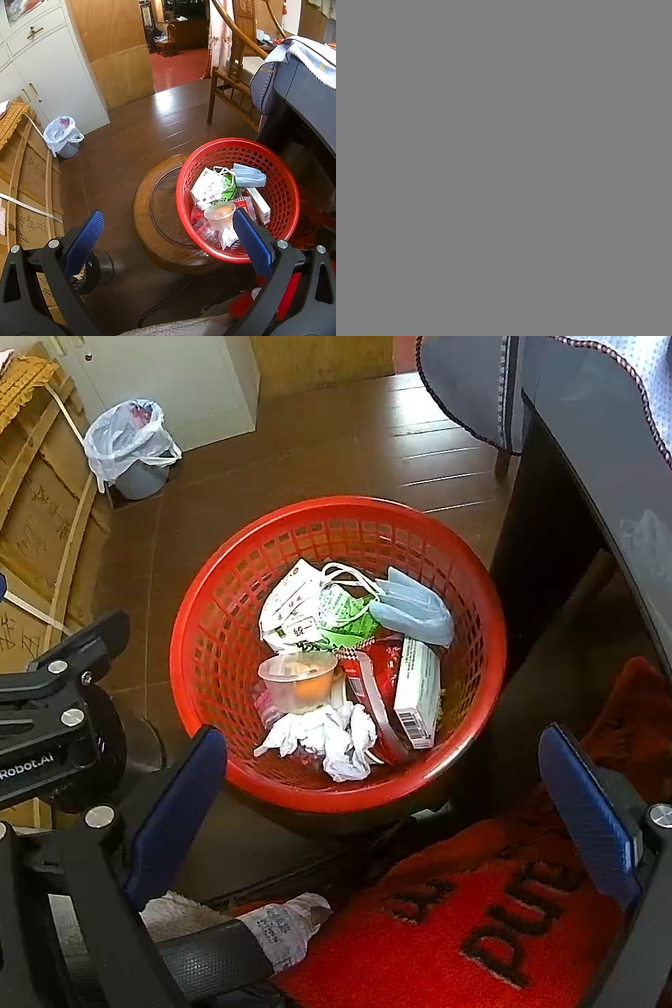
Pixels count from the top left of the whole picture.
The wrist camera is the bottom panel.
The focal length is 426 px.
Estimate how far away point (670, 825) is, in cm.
6.3
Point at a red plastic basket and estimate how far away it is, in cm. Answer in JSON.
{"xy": [218, 620], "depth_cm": 28.2}
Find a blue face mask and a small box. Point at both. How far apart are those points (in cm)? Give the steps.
Blue face mask: at (414, 603), depth ≈ 29.9 cm
Small box: at (418, 686), depth ≈ 27.4 cm
Offset across the image ≈ 5.4 cm
Depth offset = 29.9 - 27.4 = 2.5 cm
Total distance = sqrt(offset across the image^2 + depth offset^2) = sqrt(5.4^2 + 2.5^2) = 6.0 cm
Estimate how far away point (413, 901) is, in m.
0.22
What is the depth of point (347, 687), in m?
0.29
